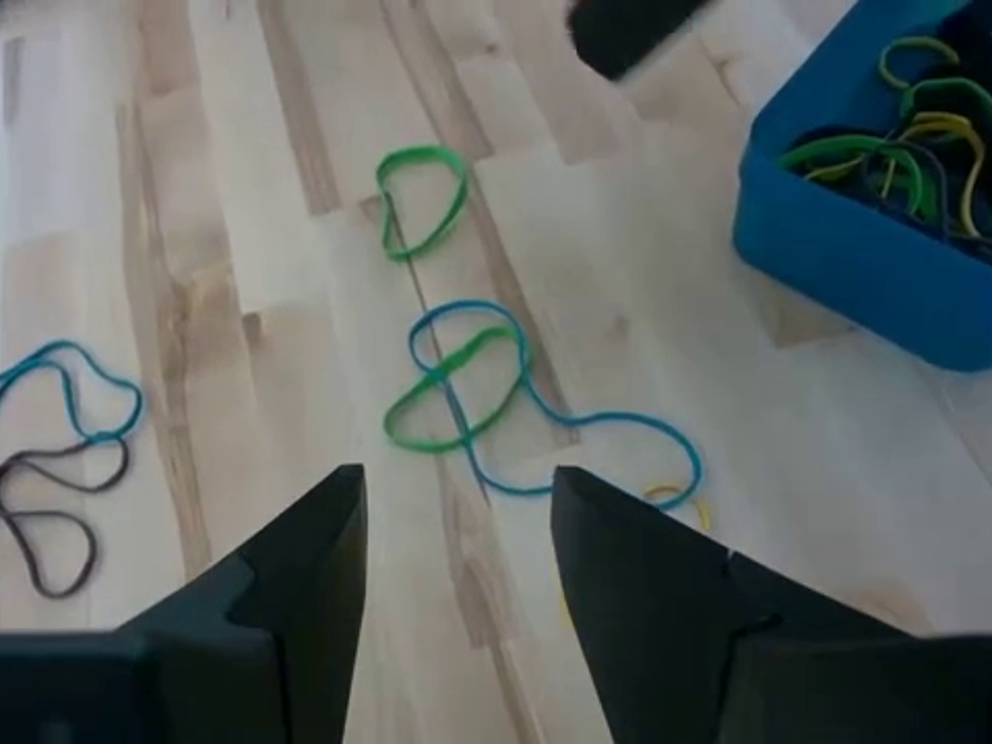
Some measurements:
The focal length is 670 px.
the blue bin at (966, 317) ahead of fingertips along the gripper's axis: 12.4 cm
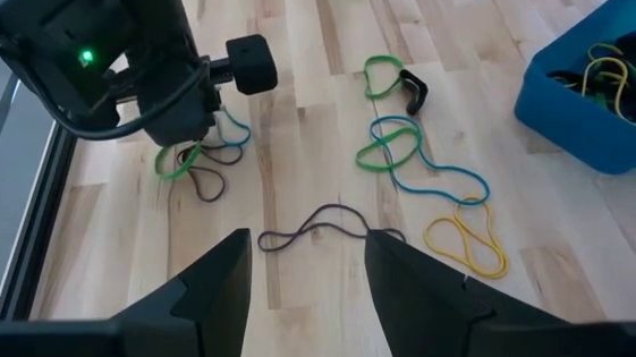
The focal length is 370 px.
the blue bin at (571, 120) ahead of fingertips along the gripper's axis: 23.0 cm
